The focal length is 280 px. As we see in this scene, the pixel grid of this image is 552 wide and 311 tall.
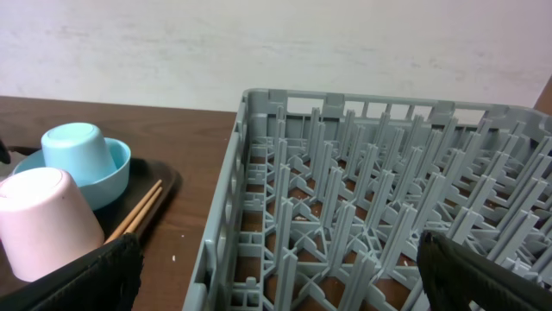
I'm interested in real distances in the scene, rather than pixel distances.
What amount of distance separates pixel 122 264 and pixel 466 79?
64.3 centimetres

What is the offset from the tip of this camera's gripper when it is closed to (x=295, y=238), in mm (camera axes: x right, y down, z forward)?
(23, 53, 198)

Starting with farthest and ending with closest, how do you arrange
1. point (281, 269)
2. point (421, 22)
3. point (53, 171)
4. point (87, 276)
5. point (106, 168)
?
point (421, 22) → point (106, 168) → point (53, 171) → point (281, 269) → point (87, 276)

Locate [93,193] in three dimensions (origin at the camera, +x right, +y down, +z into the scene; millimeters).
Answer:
(-195, 43, 302)

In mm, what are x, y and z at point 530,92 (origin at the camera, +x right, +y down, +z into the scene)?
(506, -122, 545)

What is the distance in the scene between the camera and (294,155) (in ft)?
1.377

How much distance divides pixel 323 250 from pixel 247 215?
0.312ft

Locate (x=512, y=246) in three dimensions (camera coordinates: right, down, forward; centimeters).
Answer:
(21.7, 8.3, 25.1)

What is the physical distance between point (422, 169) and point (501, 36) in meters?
0.322

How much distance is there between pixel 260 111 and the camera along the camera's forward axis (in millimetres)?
434

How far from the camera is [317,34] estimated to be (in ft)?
1.666

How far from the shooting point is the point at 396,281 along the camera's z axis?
0.868 ft

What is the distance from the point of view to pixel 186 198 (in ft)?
1.171

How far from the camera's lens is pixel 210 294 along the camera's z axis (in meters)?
0.167

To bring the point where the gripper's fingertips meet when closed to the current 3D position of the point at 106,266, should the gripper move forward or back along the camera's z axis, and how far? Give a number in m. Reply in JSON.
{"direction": "back", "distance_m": 0.018}

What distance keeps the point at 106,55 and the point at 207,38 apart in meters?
0.206

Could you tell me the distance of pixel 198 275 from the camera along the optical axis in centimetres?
16.1

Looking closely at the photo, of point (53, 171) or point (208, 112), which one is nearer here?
point (53, 171)

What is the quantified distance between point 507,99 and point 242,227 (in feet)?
1.935

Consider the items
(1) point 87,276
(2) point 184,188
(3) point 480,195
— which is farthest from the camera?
(2) point 184,188

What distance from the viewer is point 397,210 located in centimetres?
34.7

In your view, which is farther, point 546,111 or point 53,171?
point 546,111

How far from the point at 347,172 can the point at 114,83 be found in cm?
49.3

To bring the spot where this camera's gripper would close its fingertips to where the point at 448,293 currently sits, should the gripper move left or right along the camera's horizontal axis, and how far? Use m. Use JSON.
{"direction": "right", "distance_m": 0.051}

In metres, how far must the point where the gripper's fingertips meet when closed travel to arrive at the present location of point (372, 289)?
0.181

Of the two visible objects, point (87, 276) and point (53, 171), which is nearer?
point (87, 276)

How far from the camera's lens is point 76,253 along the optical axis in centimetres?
25.0
